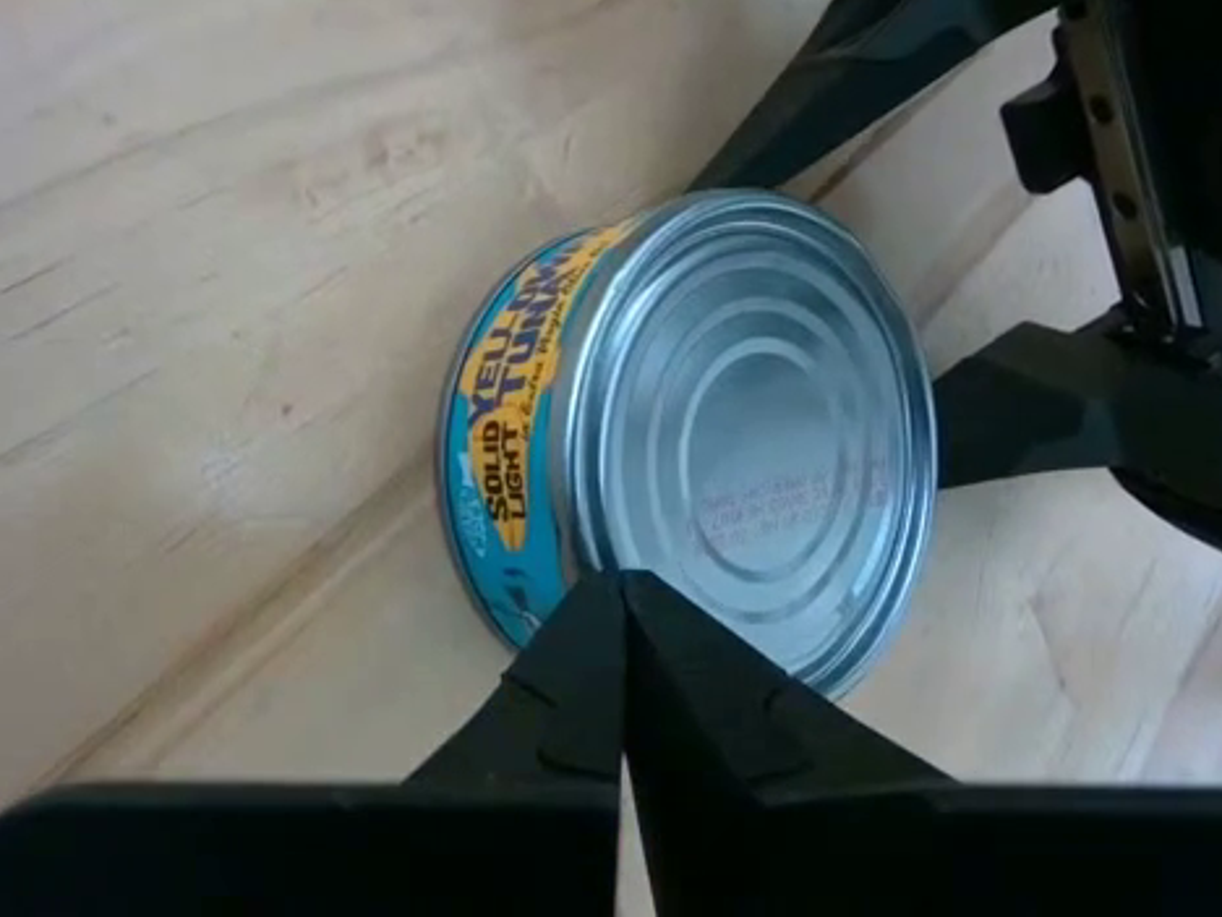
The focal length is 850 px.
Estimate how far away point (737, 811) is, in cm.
6.0
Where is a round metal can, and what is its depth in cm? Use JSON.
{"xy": [688, 437], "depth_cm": 11.8}
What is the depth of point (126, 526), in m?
0.107
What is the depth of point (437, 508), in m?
0.131
